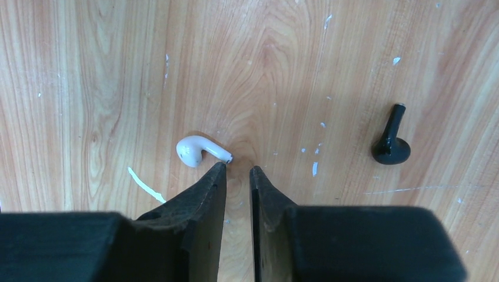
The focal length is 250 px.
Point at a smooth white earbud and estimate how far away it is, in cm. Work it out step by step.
Pixel: (195, 143)
Edge pixels: (177, 153), (221, 147)
Apparent span = √((221 - 177)² + (153 - 147)²) = 44 px
Actual span ≈ 2.7 cm
Depth = focal length × actual span / apparent span = 250 × 2.7 / 44 = 15.3 cm
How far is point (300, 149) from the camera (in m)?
0.144
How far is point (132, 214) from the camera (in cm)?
17.1
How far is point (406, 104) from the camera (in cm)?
13.1
